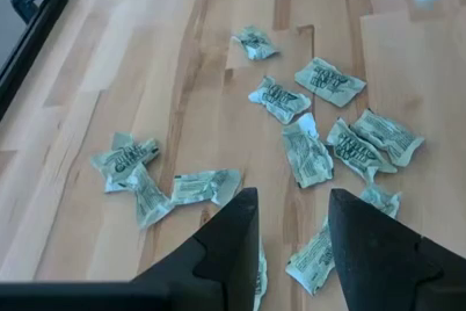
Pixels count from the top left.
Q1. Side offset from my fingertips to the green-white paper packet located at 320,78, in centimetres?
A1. Right: 4.0cm.

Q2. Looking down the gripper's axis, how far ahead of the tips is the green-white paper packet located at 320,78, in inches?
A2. 8.8in.

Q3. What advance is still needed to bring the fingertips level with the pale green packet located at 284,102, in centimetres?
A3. 21.2cm.

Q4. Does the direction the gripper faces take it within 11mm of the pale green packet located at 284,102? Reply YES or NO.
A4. NO.

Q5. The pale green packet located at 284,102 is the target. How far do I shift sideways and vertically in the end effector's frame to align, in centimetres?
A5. Right: 0.9cm and down: 2.4cm.

